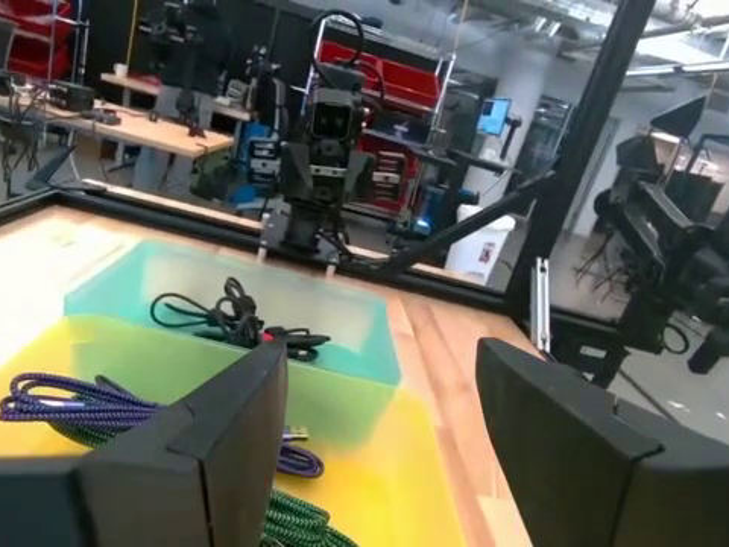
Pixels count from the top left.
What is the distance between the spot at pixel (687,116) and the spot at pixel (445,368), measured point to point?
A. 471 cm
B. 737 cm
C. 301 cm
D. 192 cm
A
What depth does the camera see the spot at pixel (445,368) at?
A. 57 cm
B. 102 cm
A
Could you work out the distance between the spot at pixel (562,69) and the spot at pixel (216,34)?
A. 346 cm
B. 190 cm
A
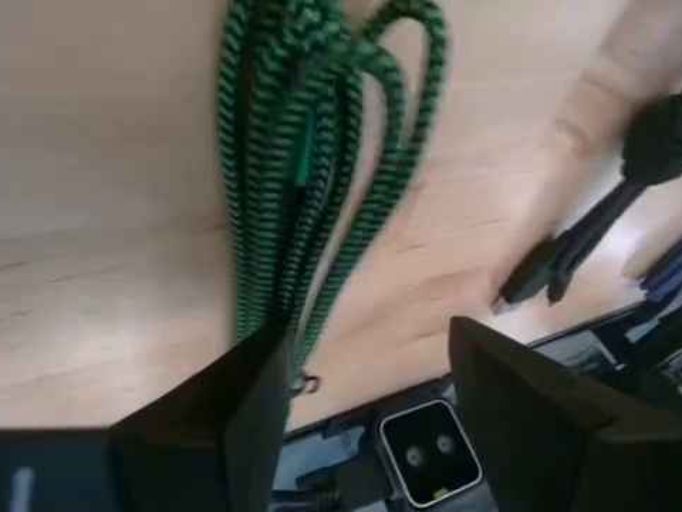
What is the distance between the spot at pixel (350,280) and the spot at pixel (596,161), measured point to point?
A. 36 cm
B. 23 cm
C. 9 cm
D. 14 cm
C
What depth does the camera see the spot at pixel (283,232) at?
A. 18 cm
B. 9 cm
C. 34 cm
B
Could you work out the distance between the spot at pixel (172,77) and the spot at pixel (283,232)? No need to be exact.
4 cm
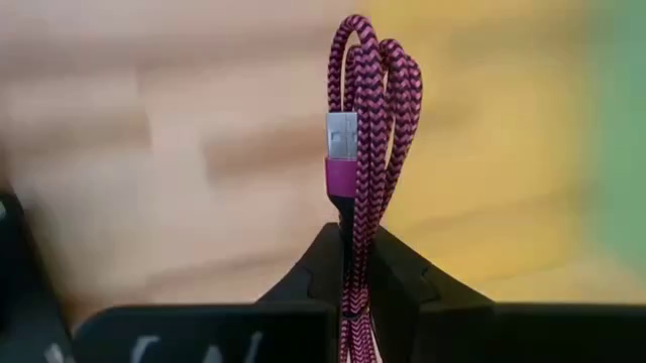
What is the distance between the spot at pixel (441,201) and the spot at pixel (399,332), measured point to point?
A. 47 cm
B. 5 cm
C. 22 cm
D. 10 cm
C
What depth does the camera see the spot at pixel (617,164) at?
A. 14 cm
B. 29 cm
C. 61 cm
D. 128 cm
B
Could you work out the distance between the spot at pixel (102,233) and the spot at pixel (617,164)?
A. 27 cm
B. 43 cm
B
